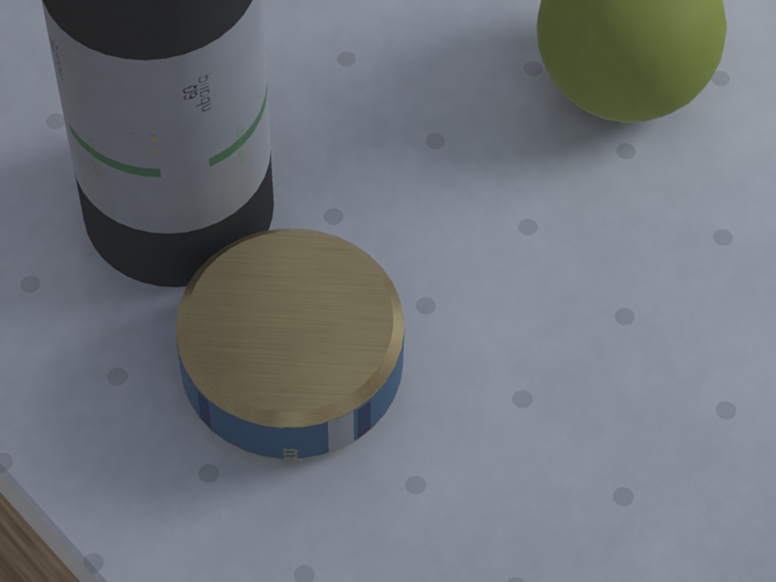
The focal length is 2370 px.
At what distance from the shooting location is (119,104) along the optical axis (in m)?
0.82

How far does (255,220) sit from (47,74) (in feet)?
0.41

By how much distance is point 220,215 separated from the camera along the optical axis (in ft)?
2.92

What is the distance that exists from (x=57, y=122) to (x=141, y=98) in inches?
6.19

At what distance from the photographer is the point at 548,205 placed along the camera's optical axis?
94.5 cm

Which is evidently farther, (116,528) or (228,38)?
(116,528)

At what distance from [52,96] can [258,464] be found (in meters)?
0.19

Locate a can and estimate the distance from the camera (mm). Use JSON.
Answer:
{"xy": [290, 343], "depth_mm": 872}

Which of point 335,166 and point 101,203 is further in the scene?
point 335,166

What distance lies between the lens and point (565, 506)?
878 mm

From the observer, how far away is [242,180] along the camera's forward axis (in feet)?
2.89

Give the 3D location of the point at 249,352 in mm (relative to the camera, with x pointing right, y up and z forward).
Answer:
(-51, -23, 870)

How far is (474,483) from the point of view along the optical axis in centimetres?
88.2

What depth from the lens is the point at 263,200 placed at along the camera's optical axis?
914mm

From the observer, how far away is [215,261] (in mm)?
889

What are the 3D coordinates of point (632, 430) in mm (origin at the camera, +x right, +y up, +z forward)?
(92, -53, 894)

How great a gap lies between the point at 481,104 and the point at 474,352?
0.12 metres

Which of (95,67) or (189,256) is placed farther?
(189,256)
